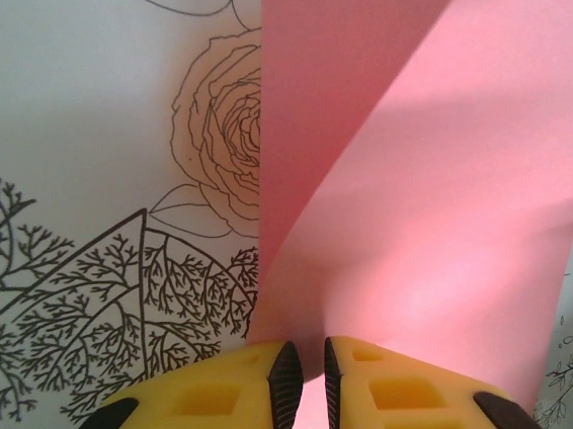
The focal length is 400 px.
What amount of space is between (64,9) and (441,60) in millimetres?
75

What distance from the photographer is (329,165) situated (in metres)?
0.084

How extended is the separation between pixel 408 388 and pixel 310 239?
35 mm

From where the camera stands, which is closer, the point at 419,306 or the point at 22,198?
the point at 22,198

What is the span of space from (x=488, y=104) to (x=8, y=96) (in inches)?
3.91

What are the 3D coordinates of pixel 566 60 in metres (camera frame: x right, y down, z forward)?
(0.072, -0.040, 0.098)

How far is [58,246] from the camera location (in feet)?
0.229

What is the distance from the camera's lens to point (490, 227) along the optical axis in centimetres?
10.5

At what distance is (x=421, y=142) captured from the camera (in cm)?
9.1

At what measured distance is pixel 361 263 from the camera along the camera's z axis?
93 mm

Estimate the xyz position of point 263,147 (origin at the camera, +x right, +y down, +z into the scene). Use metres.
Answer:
(-0.005, -0.013, 0.079)

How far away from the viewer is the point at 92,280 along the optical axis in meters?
0.073

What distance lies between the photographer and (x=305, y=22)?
76mm

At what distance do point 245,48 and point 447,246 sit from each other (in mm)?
69

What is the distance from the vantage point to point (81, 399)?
0.077m

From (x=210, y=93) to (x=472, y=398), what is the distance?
68mm

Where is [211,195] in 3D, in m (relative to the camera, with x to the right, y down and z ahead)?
(-0.015, -0.004, 0.078)

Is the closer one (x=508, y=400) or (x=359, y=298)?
(x=508, y=400)

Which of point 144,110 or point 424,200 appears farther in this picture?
point 424,200

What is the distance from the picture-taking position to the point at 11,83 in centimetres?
6.3

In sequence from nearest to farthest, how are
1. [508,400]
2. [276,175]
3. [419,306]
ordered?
[508,400] → [276,175] → [419,306]

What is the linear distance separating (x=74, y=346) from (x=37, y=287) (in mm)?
13

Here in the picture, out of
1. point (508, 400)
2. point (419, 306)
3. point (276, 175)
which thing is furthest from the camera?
point (419, 306)
